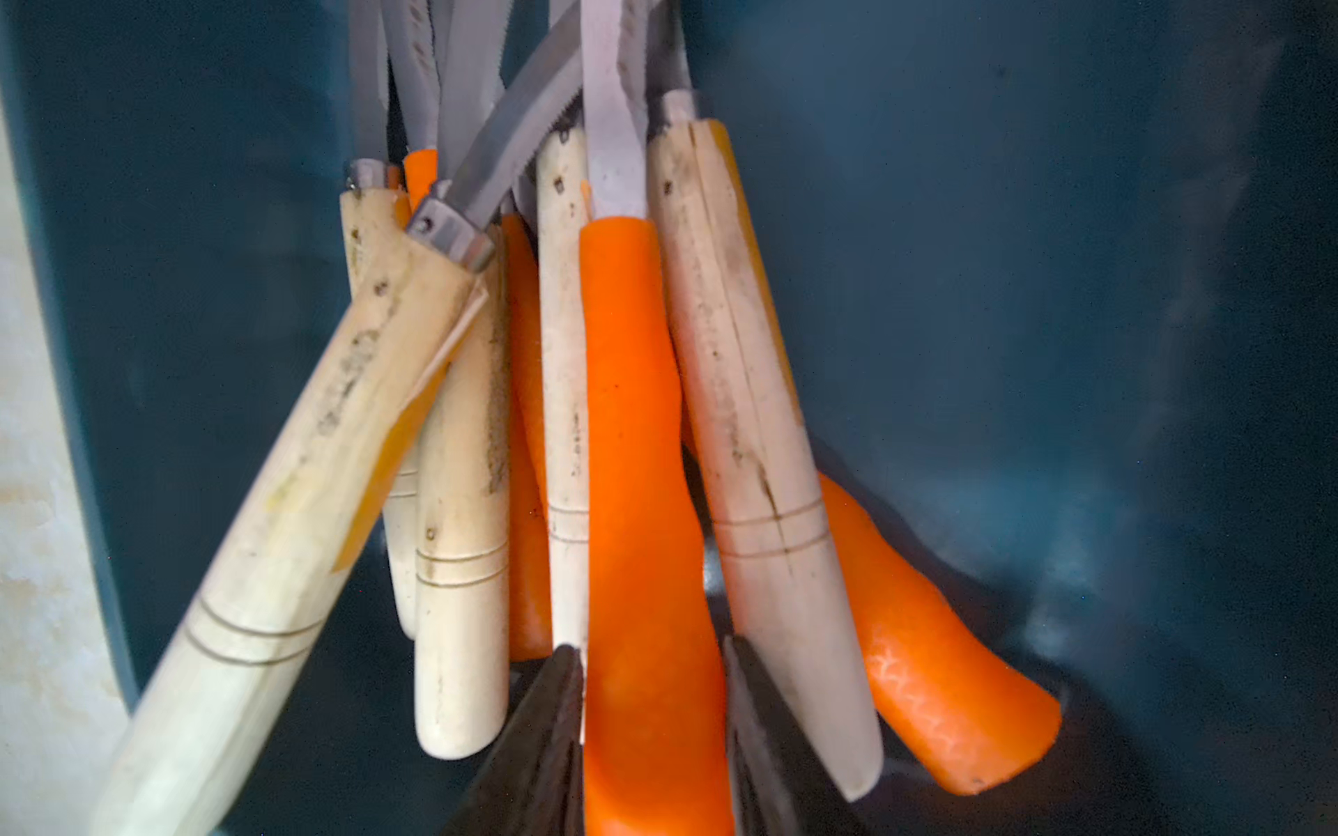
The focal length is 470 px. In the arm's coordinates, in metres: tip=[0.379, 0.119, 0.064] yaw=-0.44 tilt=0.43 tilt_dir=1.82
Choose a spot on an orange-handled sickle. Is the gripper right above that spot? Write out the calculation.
Orange-handled sickle: at (637, 469)
Going straight down, the gripper lands at: (656, 672)
Gap right in the picture ≈ -0.002 m
Gap up in the picture ≈ 0.040 m
Picture right, in the arm's axes = (cos(yaw), sin(yaw)) = (cos(-0.44), sin(-0.44)) = (0.905, -0.426)
Picture up, in the arm's axes = (-sin(yaw), cos(yaw)) = (0.426, 0.905)
Move = gap right * picture right + gap up * picture up = -0.002 * (0.905, -0.426) + 0.040 * (0.426, 0.905) = (0.015, 0.037) m
Target = tip + move = (0.379, 0.119) + (0.015, 0.037) = (0.394, 0.156) m
Length of the move = sqrt(0.015^2 + 0.037^2) = 0.040 m
Lined up (within 0.02 m)? 0.040 >= 0.02, so no
